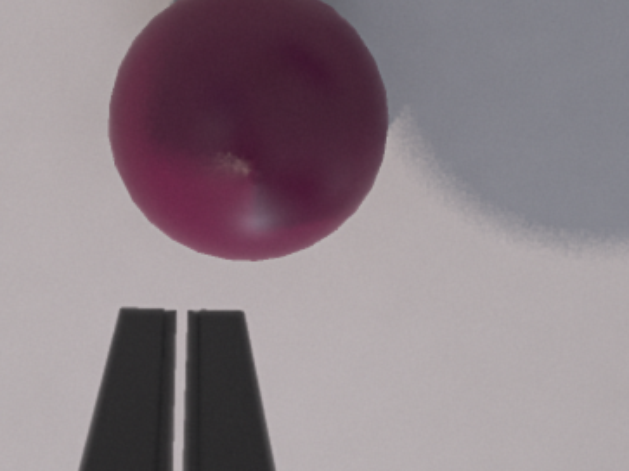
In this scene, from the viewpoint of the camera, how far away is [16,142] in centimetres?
17.2

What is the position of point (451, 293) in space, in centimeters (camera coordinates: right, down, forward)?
(2.4, 1.0, 19.3)

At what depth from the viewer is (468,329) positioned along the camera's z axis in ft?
0.646

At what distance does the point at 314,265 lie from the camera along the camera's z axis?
0.188 metres

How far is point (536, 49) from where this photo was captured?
6.89 inches

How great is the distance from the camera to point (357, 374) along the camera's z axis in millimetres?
199

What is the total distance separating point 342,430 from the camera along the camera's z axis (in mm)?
204

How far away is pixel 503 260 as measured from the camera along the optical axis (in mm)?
191

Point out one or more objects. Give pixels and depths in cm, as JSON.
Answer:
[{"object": "ball", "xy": [248, 120], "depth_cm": 13.4}]

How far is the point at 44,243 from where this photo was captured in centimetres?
18.1
